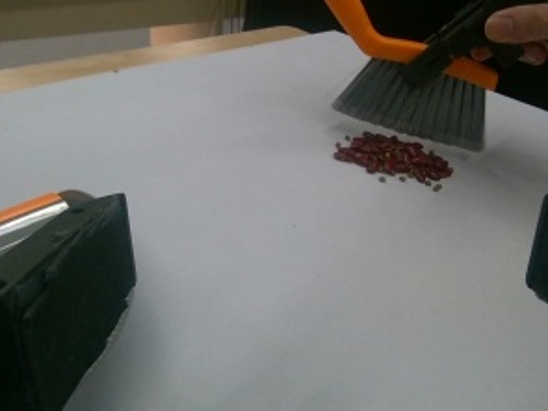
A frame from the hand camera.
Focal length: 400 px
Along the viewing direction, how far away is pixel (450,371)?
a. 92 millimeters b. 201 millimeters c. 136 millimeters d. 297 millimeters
b
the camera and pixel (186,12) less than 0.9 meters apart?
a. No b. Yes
a
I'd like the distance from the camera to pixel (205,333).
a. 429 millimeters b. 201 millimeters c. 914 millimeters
b
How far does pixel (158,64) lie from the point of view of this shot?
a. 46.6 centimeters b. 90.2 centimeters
a
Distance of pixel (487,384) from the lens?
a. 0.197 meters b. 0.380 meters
a
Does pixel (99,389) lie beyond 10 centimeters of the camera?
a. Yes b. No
a
